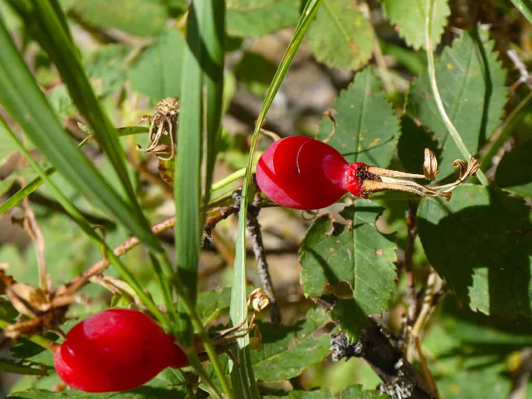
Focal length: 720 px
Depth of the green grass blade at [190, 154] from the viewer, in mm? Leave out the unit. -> 106
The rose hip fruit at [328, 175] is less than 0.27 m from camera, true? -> Yes.
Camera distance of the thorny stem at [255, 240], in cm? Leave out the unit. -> 14.9
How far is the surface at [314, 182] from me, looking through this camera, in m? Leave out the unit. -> 0.135
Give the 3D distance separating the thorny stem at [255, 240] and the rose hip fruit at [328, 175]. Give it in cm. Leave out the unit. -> 2.3
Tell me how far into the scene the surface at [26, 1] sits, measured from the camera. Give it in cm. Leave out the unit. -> 10.0
